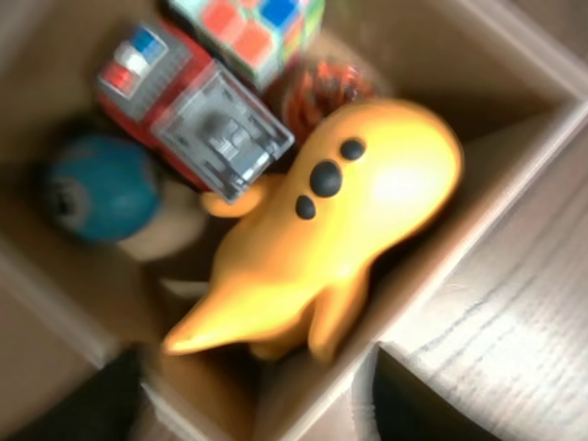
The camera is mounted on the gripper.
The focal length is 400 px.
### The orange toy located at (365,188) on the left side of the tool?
No.

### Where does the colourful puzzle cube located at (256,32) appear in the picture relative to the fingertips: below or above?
The colourful puzzle cube located at (256,32) appears above the fingertips in the picture.

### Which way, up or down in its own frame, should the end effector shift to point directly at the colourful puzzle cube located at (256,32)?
The gripper should go up.

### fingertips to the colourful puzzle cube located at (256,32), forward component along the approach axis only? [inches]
About 5.3in along the axis.

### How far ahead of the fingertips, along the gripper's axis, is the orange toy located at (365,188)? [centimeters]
7.3cm in the pointing direction.

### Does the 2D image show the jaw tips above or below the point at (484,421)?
The jaw tips appear above the point at (484,421) in the 2D image.

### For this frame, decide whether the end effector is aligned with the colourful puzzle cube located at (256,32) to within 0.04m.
No.

